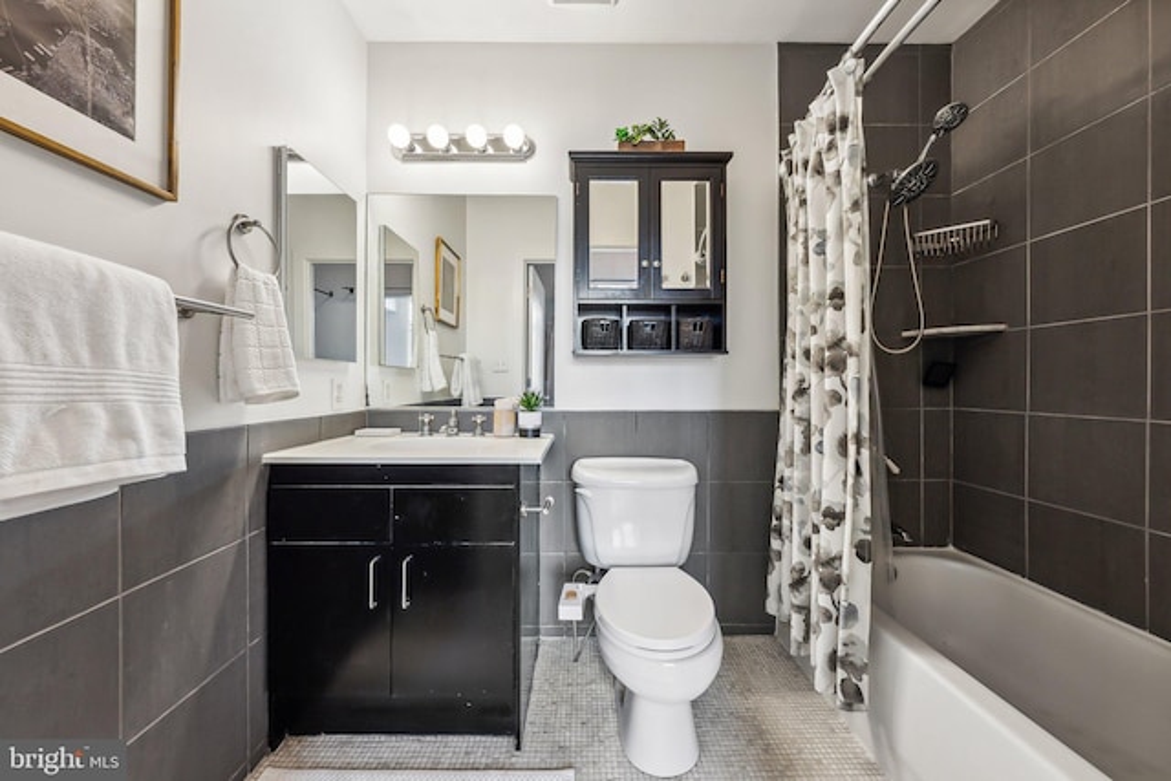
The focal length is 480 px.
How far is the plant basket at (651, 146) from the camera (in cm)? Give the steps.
Endpoints: (617, 147), (685, 145)
True size ≈ 28.0 cm
Size in the image = √((685 − 617)² + (147 − 145)²) = 68 px
Distance from the camera = focal length × true size ÷ size in the image = 480 × 28.0 ÷ 68 = 197.6 cm
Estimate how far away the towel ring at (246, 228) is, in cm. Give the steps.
Endpoints: (235, 213), (235, 268)
True size ≈ 15.0 cm
Size in the image = 268 − 213 = 55 px
Distance from the camera = focal length × true size ÷ size in the image = 480 × 15.0 ÷ 55 = 130.9 cm
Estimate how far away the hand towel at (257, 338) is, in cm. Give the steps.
Endpoints: (244, 264), (253, 404)
True size ≈ 36.5 cm
Size in the image = √((253 − 244)² + (404 − 264)²) = 140 px
Distance from the camera = focal length × true size ÷ size in the image = 480 × 36.5 ÷ 140 = 125.1 cm
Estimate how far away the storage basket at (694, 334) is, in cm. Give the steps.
Endpoints: (677, 334), (715, 334)
True size ≈ 15.8 cm
Size in the image = 715 − 677 = 38 px
Distance from the camera = focal length × true size ÷ size in the image = 480 × 15.8 ÷ 38 = 199.6 cm
